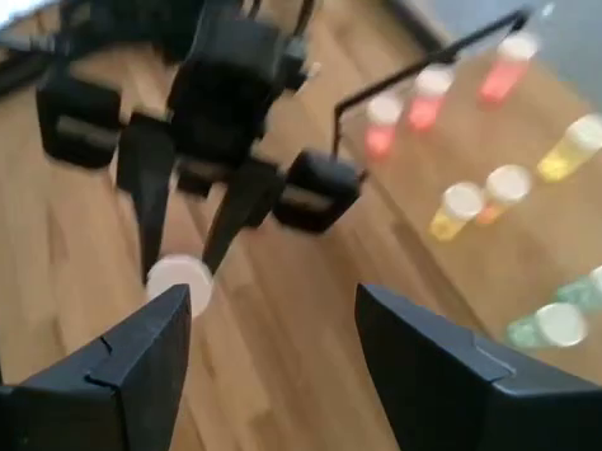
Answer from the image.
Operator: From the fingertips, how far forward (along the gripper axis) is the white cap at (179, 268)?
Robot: 62 millimeters more.
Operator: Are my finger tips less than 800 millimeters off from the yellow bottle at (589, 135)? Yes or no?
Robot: yes
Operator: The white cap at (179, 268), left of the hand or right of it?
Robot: Pretty sure it's left.
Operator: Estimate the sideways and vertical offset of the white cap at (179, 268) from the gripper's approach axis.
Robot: The gripper should go 37 millimeters left and 21 millimeters down.
